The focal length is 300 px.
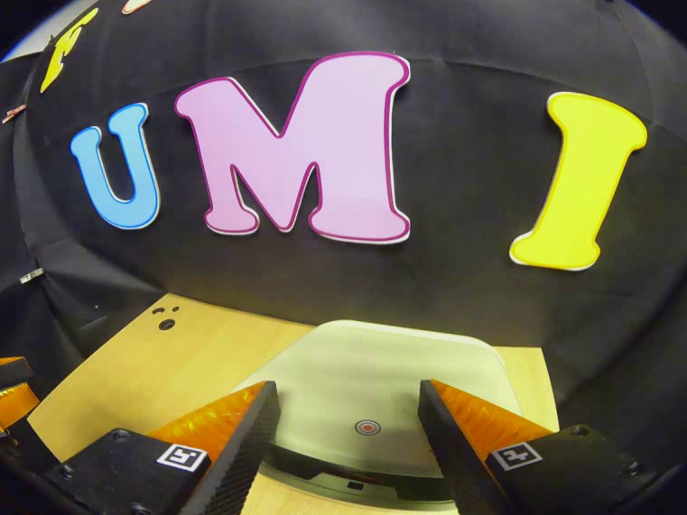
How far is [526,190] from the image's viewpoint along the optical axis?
30.7 cm

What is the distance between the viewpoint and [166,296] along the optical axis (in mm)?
822

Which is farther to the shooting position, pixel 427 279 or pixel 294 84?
pixel 427 279

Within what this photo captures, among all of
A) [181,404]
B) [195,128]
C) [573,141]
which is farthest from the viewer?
[181,404]

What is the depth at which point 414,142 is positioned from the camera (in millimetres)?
315

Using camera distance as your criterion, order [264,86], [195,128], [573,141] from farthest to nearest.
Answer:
[195,128] → [264,86] → [573,141]

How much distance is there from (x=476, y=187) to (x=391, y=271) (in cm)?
20.1

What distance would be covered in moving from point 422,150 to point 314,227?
204 millimetres

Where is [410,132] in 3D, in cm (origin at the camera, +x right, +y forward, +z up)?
(7.8, 30.9, 17.0)

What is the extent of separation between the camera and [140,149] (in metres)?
0.399

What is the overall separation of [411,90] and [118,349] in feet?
2.999

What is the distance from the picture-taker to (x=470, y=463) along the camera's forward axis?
0.216 feet

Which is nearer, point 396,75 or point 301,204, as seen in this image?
point 396,75

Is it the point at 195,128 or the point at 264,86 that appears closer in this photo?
the point at 264,86

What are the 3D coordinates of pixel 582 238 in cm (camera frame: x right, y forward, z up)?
(34.3, 31.0, 3.5)

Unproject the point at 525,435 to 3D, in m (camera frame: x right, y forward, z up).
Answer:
(0.068, 0.072, -0.075)

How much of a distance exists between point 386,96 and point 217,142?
0.254 metres

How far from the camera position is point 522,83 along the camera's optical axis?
225mm

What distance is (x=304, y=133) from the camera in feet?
1.112

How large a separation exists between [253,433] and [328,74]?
38.4 cm

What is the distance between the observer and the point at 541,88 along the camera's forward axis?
0.219 meters

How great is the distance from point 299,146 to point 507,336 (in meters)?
0.534

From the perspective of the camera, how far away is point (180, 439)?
73 mm
